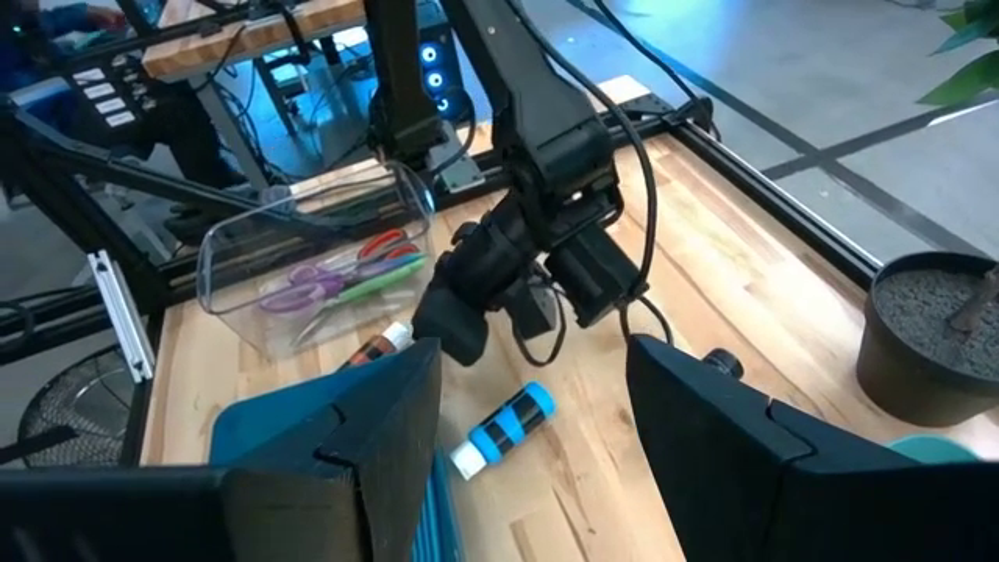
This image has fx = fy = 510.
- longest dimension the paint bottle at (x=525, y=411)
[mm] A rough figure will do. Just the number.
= 99
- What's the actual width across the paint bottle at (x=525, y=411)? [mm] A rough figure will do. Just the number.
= 33
